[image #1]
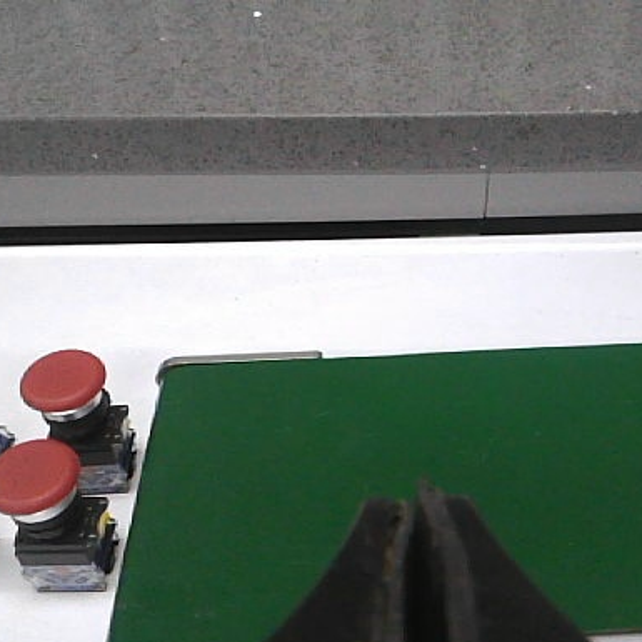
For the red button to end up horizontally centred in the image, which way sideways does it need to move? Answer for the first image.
right

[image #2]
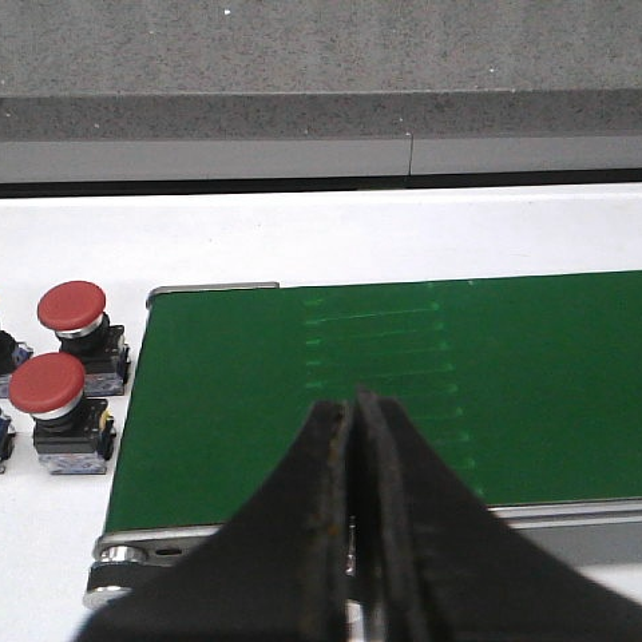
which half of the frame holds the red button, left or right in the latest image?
left

